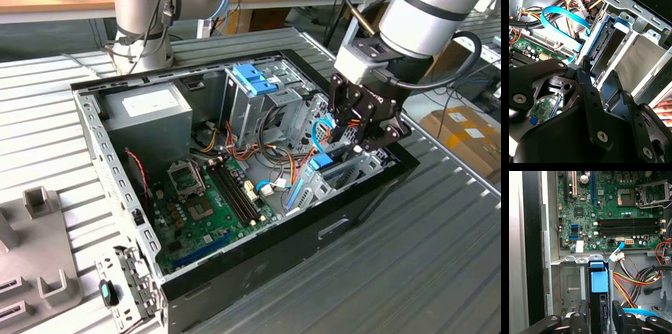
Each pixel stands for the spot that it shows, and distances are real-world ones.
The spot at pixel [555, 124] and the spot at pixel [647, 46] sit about 21 centimetres from each other.
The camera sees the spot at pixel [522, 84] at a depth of 7 centimetres.
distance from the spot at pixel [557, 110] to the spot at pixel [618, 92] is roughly 30 centimetres
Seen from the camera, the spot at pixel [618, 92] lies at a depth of 13 centimetres.
